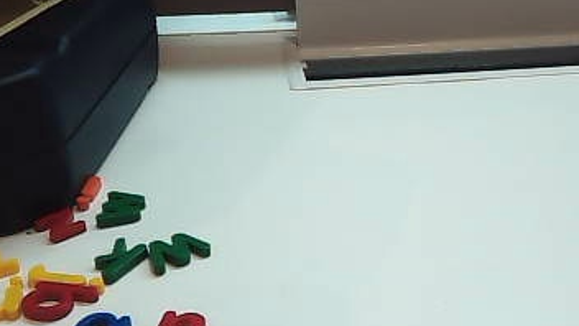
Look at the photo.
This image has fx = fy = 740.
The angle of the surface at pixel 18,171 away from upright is 3°.
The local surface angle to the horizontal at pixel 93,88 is 88°.
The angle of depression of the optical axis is 28°.
